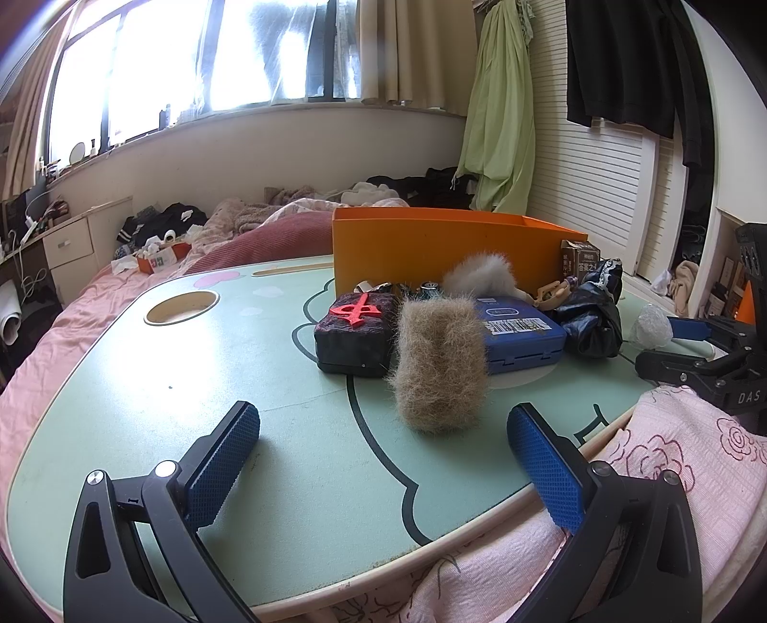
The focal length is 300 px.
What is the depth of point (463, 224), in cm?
18.8
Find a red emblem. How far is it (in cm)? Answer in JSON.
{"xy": [356, 317], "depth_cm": 14.6}
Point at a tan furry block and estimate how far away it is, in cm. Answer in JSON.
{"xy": [439, 364], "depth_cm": 10.5}
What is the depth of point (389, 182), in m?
1.281
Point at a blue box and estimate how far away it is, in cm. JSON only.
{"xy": [518, 336], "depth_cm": 14.3}
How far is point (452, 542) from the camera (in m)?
0.070
